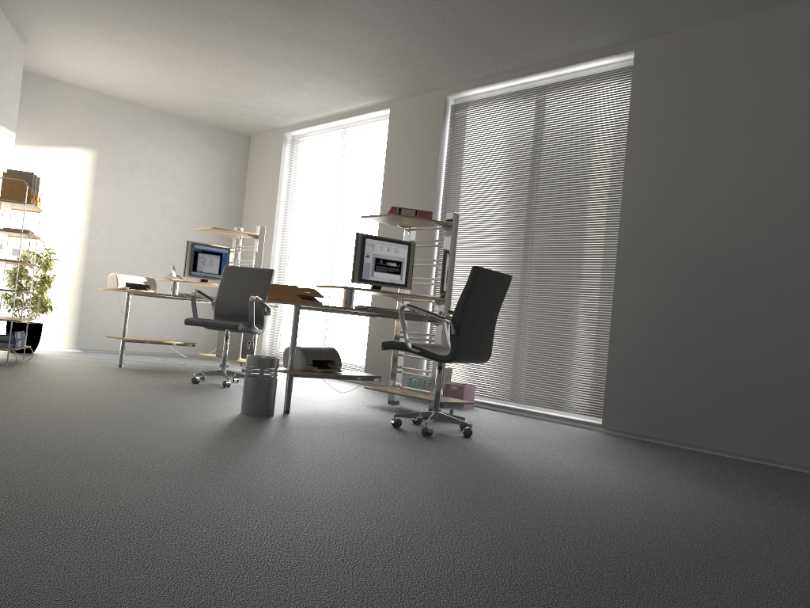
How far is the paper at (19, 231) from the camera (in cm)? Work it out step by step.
Opposite edges: (0, 231), (37, 236)
Actual span ≈ 33.6 cm
Span in the image = sqrt((37 - 0)^2 + (236 - 231)^2) = 37 px
Focal length ≈ 700 px
Depth = focal length * actual span / span in the image = 700 * 33.6 / 37 = 635.7 cm
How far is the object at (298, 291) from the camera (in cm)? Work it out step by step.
Opposite edges: (268, 295), (323, 295)
Actual span ≈ 38.0 cm
Span in the image = 323 - 268 = 55 px
Depth = focal length * actual span / span in the image = 700 * 38.0 / 55 = 483.6 cm
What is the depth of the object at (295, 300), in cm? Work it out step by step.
Opposite edges: (267, 298), (317, 299)
Actual span ≈ 34.6 cm
Span in the image = sqrt((317 - 267)^2 + (299 - 298)^2) = 50 px
Depth = focal length * actual span / span in the image = 700 * 34.6 / 50 = 484.4 cm
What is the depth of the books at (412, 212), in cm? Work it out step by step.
Opposite edges: (389, 209), (432, 215)
Actual span ≈ 34.2 cm
Span in the image = sqrt((432 - 389)^2 + (215 - 209)^2) = 43 px
Depth = focal length * actual span / span in the image = 700 * 34.2 / 43 = 556.7 cm
